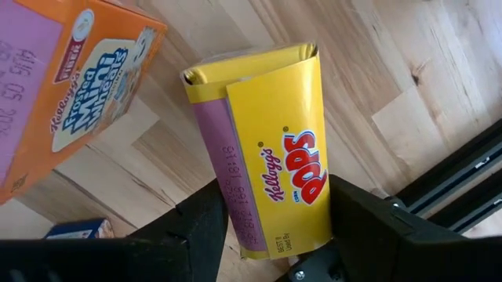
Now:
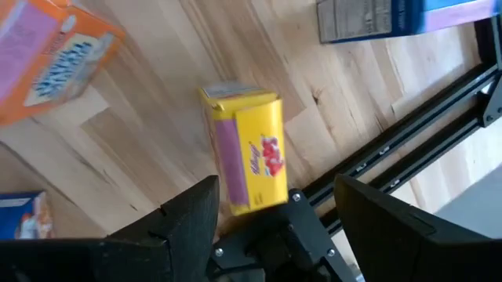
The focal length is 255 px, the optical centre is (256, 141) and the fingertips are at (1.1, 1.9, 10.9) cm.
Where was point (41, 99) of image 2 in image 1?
[77, 136]
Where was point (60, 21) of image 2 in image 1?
[67, 24]
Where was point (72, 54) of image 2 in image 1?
[103, 69]
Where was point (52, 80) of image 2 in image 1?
[85, 109]
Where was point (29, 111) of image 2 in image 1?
[65, 153]
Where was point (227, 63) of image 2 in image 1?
[294, 40]
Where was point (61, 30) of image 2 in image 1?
[74, 39]
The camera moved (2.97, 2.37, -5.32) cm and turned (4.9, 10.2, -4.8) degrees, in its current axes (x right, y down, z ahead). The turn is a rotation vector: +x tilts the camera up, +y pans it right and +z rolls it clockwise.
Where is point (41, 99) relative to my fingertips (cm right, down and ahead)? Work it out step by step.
Same point in image 1: (77, 136)
Lens distortion: small
Corrected for the turn = (77, 136) rotated by (-4.9, -10.2, 4.8) degrees = (-1, 139)
Disparity in x = -1 − 41 = -42 px
Pixels from centre = -1 − 256 = -257 px
Depth = (focal length × move right − pixels from centre × move ahead) / disparity = (255 × 2.97 − (-257) × (-5.32)) / (-42) = (757.35 − 1367.24) / (-42) = -609.89 / (-42) = 14.5 cm
Right of the camera ≈ -12.4 cm
Down from the camera ≈ -2.4 cm
Offset = (right, down, depth) − fingertips = (-12.4, -2.4, 14.5) − (1.1, 1.9, 10.9) = (-13.5, -4.3, 3.6) cm
Between the fingers? no
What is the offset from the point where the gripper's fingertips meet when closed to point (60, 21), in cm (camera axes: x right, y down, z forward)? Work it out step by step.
Same point in image 1: (67, 24)
Lens distortion: small
Corrected for the turn = (67, 24) rotated by (-4.9, -10.2, 4.8) degrees = (7, 14)
Disparity in x = 7 − 60 = -53 px
Pixels from centre = 7 − 256 = -249 px
Depth = (focal length × move right − pixels from centre × move ahead) / disparity = (255 × 2.97 − (-249) × (-5.32)) / (-53) = (757.35 − 1324.68) / (-53) = -567.33 / (-53) = 10.7 cm
Right of the camera ≈ -8.4 cm
Down from the camera ≈ -5.1 cm
Offset = (right, down, depth) − fingertips = (-8.4, -5.1, 10.7) − (1.1, 1.9, 10.9) = (-9.5, -7.0, -0.2) cm
Between the fingers? no
